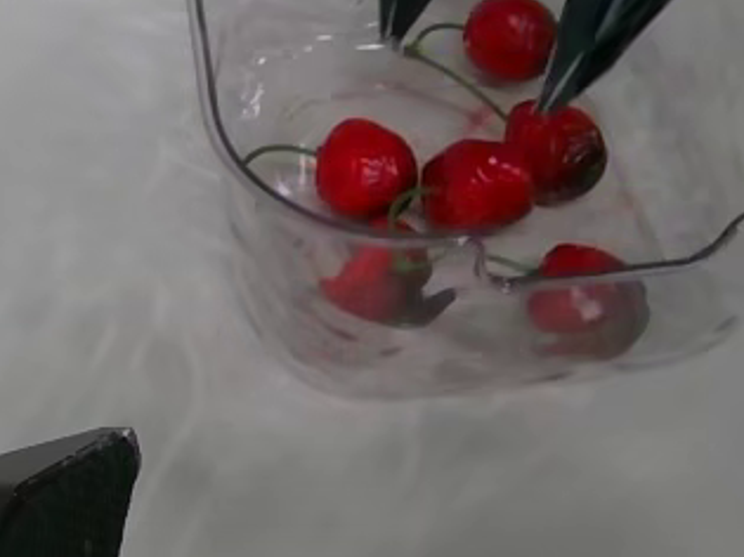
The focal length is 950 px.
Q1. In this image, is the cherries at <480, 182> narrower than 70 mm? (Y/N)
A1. Y

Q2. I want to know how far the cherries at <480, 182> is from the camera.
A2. Around 10.5 in.

